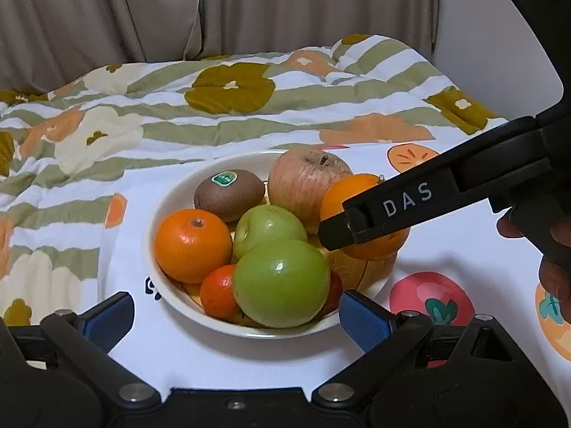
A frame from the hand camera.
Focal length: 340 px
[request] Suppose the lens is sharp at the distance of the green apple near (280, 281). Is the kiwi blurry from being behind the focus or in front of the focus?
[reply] behind the focus
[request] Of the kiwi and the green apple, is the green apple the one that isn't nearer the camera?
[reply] no
